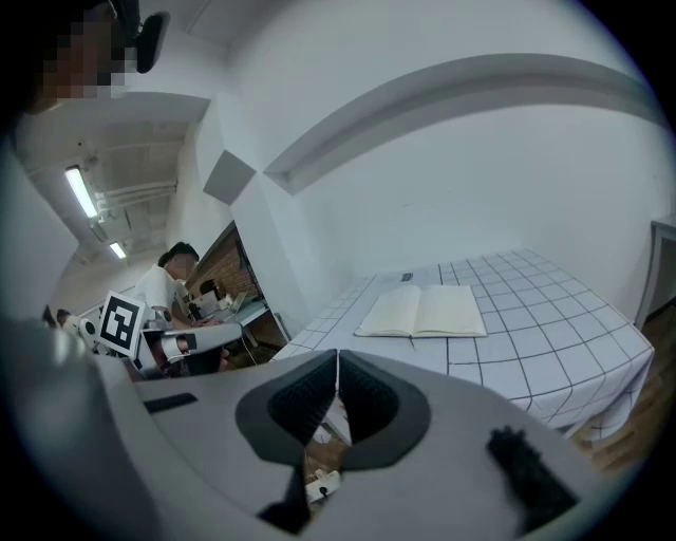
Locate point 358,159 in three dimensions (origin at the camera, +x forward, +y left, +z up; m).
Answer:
(0.634, -0.085, 0.502)

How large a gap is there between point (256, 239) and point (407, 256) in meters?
0.832

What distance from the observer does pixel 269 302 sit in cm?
102.6

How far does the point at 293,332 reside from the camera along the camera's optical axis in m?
1.004

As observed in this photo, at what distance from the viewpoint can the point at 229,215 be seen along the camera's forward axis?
1.057 meters

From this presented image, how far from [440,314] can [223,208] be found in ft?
4.986

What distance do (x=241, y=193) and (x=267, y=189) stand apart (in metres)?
0.231

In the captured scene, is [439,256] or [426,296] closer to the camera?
[426,296]

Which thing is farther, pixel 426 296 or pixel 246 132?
pixel 246 132

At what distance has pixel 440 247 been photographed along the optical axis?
0.610 metres

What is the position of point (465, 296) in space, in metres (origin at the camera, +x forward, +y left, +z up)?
(0.348, -0.324, -0.068)

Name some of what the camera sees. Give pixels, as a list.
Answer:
- bystander (164, 284)

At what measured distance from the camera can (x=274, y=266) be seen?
866 mm

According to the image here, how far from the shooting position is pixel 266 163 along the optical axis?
688 millimetres

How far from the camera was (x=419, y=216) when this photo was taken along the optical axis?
1.995ft

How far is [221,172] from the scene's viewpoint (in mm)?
682

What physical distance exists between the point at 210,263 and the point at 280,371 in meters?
2.562

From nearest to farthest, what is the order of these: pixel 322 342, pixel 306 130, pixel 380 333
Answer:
pixel 380 333
pixel 322 342
pixel 306 130
